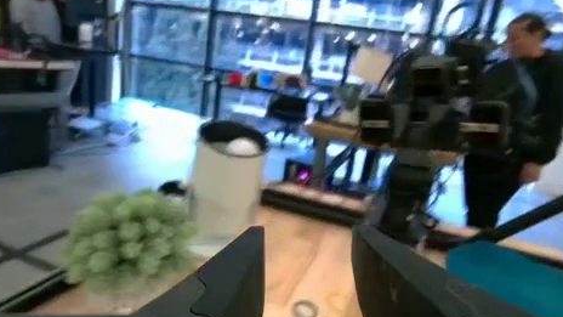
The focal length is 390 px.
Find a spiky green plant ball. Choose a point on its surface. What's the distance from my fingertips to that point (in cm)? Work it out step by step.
Where the fingertips would meet: at (313, 244), depth ≈ 11.0 cm
Spiky green plant ball: at (132, 231), depth ≈ 39.6 cm
Forward = object depth - fingertip depth = 39.6 - 11.0 = 28.6 cm
Right of the fingertips ≈ -15.5 cm
Down from the fingertips ≈ 3.7 cm
Straight-line distance = sqrt(forward^2 + right^2 + down^2) = sqrt(28.6^2 + (-15.5)^2 + 3.7^2) = 32.7 cm
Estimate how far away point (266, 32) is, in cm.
487.1
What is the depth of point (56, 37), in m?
3.621
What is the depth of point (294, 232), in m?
0.740
